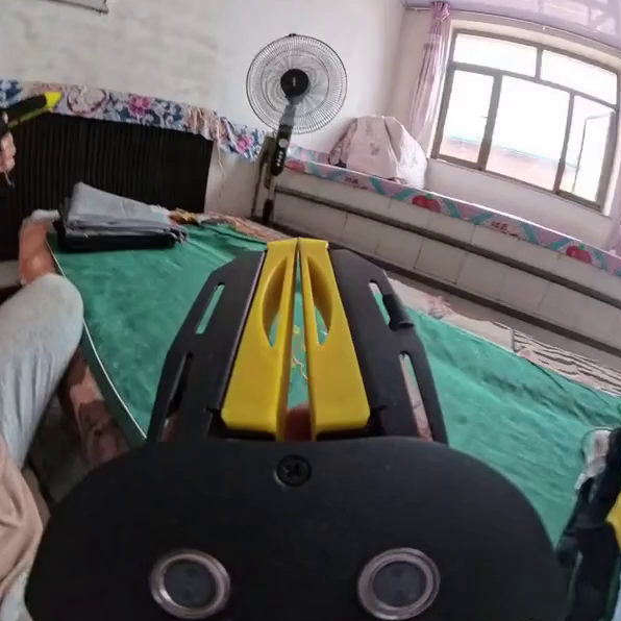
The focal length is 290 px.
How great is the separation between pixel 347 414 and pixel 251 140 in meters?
2.051

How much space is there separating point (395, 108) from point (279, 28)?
225.5cm

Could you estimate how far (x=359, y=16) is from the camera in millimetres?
1999

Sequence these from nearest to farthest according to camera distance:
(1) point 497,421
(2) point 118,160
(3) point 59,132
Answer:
(1) point 497,421 < (3) point 59,132 < (2) point 118,160

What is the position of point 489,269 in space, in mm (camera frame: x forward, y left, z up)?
(1512, -1035, 197)

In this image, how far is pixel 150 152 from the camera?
1203 mm

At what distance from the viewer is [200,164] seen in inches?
57.82

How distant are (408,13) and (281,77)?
3514 millimetres

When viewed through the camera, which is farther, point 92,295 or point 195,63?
point 195,63

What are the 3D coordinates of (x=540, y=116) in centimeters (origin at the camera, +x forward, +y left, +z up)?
(248.9, -300.4, 227.6)

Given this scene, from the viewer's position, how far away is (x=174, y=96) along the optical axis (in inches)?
48.64

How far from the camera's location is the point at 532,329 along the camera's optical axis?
1.457 m

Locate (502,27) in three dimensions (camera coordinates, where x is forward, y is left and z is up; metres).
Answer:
(2.095, -2.601, 3.457)

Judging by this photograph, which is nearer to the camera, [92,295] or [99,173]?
[92,295]

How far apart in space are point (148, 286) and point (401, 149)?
269.1 cm

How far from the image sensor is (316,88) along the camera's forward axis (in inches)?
48.38

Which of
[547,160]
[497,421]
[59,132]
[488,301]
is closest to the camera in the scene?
[497,421]

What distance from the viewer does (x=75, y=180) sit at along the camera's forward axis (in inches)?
38.79

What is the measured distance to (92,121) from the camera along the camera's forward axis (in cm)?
89.7

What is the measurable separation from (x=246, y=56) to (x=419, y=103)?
2582 millimetres

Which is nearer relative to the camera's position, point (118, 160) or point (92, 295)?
point (92, 295)

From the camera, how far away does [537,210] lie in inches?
110.86

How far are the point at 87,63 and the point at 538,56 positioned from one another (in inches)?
190.28
